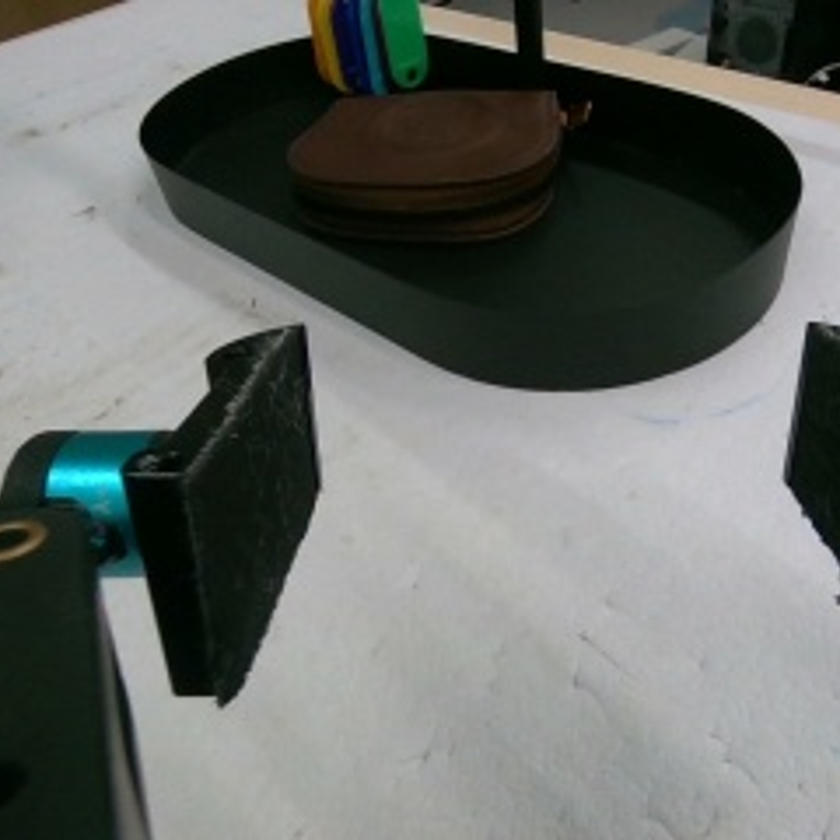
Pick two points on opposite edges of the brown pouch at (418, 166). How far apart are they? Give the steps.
Real span ≈ 10.2 cm
Edge pixels: (288, 166), (554, 166)
Span in pixels = 554 - 288 = 266 px
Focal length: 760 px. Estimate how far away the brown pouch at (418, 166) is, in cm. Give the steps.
Distance from the camera = focal length × real span / span in pixels = 760 × 10.2 / 266 = 29.1 cm
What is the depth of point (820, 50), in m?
1.416
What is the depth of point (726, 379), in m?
0.226
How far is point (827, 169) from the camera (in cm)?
30.7
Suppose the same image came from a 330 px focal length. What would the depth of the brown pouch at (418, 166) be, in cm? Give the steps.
Distance from the camera = focal length × real span / span in pixels = 330 × 10.2 / 266 = 12.7 cm
